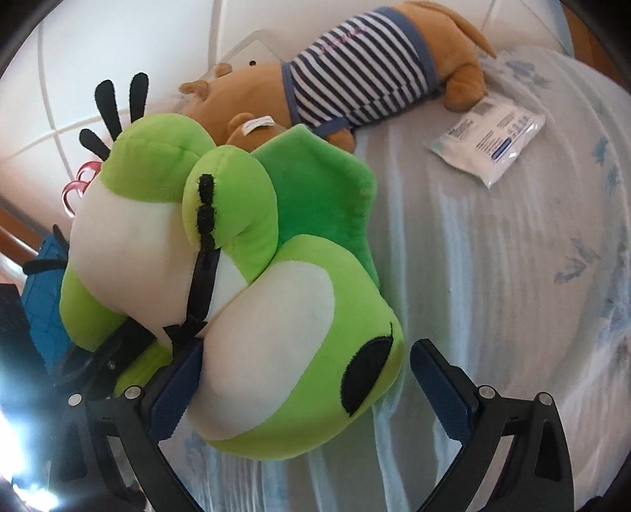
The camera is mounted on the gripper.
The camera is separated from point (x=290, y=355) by 3.4 inches.
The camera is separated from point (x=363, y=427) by 4.9 inches.
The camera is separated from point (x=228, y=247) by 3.6 inches.
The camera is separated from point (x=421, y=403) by 4.4 inches.
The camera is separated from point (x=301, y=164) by 4.4 inches.
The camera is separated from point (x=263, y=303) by 3.6 inches.
